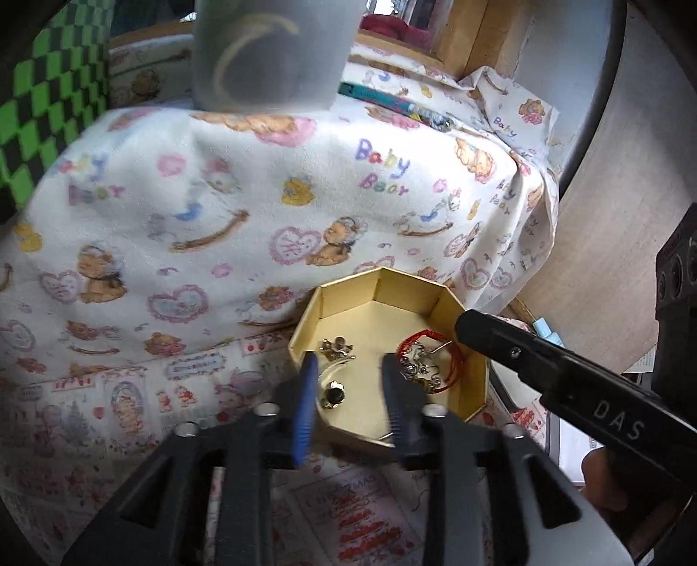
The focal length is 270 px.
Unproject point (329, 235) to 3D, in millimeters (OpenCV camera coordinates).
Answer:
(-9, -30, 146)

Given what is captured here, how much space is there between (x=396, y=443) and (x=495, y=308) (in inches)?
12.62

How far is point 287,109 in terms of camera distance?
93mm

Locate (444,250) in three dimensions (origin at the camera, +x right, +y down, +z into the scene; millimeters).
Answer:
(78, -31, 199)

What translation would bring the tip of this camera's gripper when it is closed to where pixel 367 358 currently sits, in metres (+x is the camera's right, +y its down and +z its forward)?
(0.015, 0.013, 0.054)

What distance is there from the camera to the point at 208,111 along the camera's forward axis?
0.282ft

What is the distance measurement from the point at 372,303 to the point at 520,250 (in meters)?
0.214

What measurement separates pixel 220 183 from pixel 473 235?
8.15 inches

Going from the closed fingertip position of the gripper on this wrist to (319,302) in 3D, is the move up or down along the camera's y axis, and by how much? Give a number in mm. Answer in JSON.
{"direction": "up", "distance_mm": 27}

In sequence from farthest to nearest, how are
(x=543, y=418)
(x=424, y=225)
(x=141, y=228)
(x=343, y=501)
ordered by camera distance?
(x=543, y=418) → (x=424, y=225) → (x=343, y=501) → (x=141, y=228)

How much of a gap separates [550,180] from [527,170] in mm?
60

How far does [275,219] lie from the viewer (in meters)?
0.121

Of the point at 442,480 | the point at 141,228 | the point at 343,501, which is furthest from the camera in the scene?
the point at 343,501

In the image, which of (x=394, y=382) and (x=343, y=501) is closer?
(x=394, y=382)

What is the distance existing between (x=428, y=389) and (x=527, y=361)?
8.9 centimetres

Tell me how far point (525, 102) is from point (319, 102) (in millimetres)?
255

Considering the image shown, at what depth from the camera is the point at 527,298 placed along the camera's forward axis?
0.285 metres

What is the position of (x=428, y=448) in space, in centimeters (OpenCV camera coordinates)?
(2.3, 4.4, 6.3)

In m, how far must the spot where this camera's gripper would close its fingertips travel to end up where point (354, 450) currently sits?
0.064

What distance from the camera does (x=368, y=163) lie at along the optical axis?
11.0cm

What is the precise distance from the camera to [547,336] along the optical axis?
240 millimetres

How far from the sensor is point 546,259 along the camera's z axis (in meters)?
0.238

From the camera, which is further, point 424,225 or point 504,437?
point 424,225

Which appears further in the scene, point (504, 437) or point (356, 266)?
point (356, 266)

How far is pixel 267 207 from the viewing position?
113 mm

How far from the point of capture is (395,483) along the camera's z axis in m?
0.131

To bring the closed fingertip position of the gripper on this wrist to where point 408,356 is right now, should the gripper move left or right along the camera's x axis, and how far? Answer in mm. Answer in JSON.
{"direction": "right", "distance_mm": 45}
